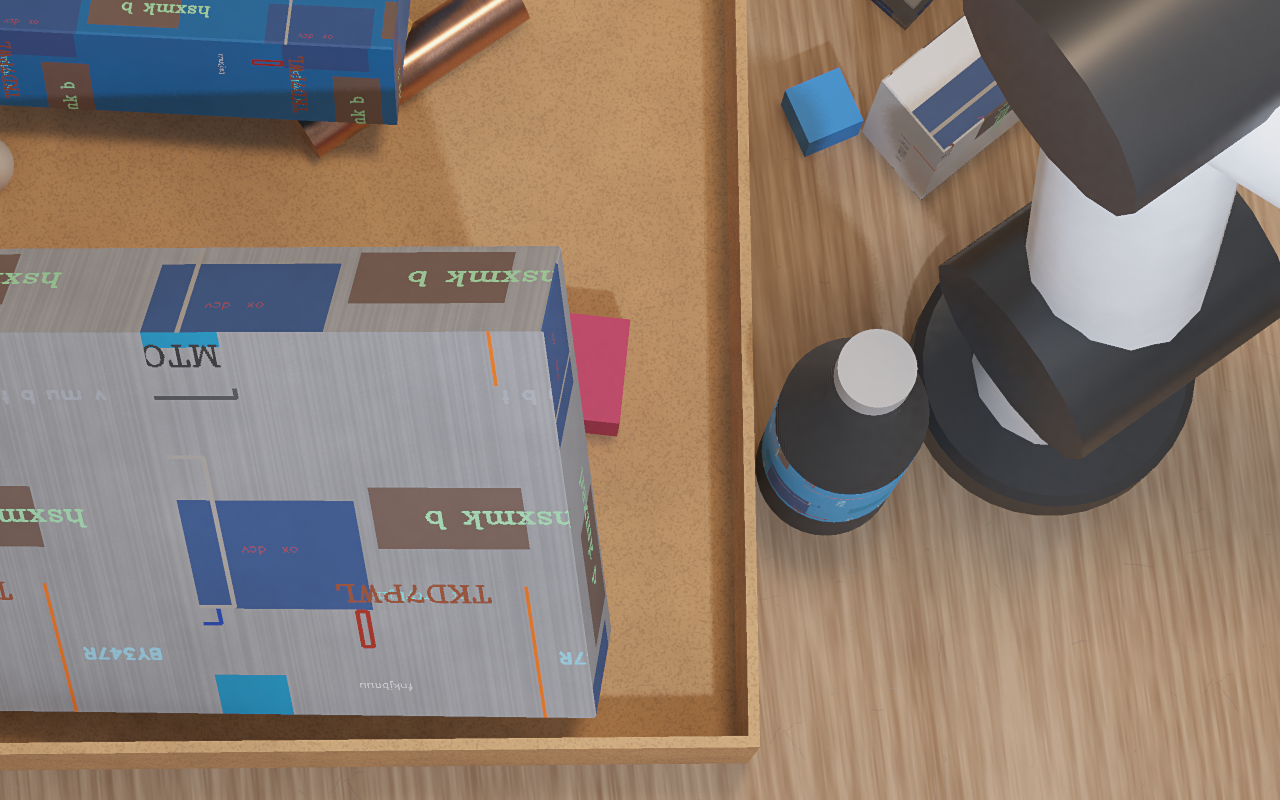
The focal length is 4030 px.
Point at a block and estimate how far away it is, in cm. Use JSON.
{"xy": [821, 112], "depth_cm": 173.9}
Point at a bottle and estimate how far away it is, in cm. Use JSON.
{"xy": [842, 432], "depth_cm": 156.3}
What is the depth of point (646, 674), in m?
1.716
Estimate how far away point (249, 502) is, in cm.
157.0
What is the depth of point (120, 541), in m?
1.591
